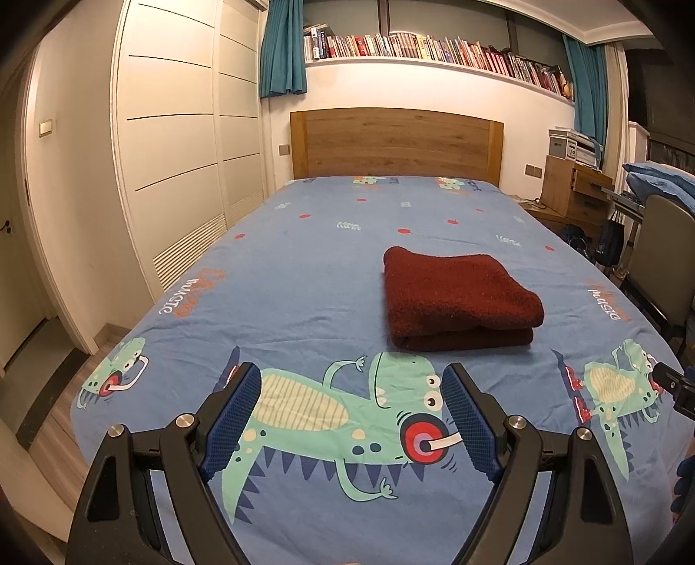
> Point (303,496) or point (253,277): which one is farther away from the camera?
point (253,277)
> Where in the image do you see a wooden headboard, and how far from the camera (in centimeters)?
(395,141), 169.0 cm
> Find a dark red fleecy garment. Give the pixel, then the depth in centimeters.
(456,300), 33.9 cm
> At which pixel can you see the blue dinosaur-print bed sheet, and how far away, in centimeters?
(304,270), 47.9 cm
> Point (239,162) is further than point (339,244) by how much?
95.2 cm
